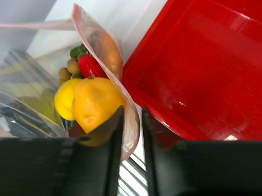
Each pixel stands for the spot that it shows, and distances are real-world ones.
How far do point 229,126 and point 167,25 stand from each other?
9.95 inches

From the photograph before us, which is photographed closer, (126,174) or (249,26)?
(249,26)

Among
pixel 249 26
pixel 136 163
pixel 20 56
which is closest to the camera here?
pixel 249 26

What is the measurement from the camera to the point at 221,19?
0.34 m

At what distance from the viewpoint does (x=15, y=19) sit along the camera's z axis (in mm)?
465

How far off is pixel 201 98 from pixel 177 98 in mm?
54

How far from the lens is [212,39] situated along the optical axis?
13.84 inches

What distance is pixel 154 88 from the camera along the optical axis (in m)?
0.39

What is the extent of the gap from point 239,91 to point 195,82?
0.09 meters

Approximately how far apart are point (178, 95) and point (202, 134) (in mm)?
99

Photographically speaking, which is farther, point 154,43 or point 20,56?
point 20,56

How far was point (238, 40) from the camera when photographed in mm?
330

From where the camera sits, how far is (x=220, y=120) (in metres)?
0.33

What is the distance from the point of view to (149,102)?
1.123ft

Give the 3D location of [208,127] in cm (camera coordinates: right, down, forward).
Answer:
(16.2, 7.1, 33.7)

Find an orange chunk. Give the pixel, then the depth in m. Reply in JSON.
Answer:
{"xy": [108, 51], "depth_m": 0.252}

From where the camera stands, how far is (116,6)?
1.480ft

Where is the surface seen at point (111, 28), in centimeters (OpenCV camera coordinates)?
(-6.2, -18.8, 44.9)
